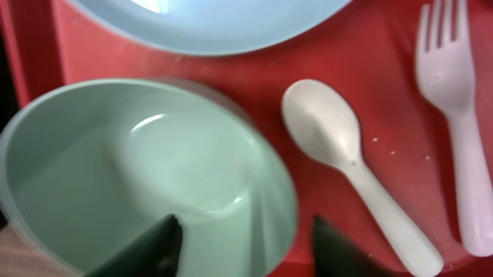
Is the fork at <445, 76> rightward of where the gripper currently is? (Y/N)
Y
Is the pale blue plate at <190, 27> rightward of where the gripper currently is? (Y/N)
N
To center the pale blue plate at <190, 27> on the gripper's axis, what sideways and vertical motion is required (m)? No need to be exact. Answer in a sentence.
To line the gripper up with the pale blue plate at <190, 27> in its own frame, it should move 0.03 m to the left and 0.07 m up.
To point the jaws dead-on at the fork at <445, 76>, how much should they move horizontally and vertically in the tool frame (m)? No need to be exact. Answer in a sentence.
To center the fork at <445, 76> on the tool axis, the gripper moves 0.10 m to the right and 0.05 m up.
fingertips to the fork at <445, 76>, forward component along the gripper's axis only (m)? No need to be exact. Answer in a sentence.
In the pointing direction, the distance still to close between the jaws and the fork at <445, 76> is 0.05 m.
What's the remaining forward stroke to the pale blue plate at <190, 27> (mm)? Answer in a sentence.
In the pointing direction, the distance still to close between the jaws and the pale blue plate at <190, 27> is 65 mm.
